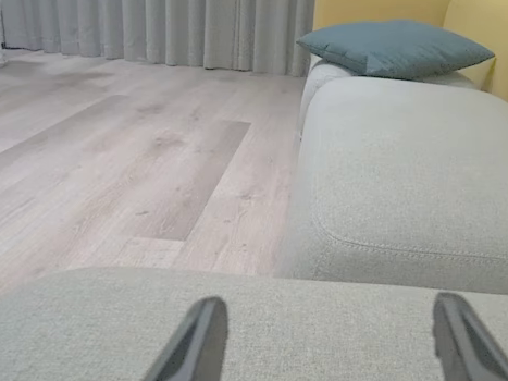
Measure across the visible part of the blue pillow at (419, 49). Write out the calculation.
Actual size: about 58.8 cm
Edges: (307, 49), (487, 49)
Size in pixels = 487 - 307 = 180 px
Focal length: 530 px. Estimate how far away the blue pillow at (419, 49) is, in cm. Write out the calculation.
Depth = focal length * actual size / size in pixels = 530 * 58.8 / 180 = 173.1 cm
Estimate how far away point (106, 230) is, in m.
1.296
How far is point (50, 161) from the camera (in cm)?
168.8
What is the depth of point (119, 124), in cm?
213.3
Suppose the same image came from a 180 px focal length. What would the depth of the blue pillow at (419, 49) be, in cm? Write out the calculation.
Depth = focal length * actual size / size in pixels = 180 * 58.8 / 180 = 58.8 cm
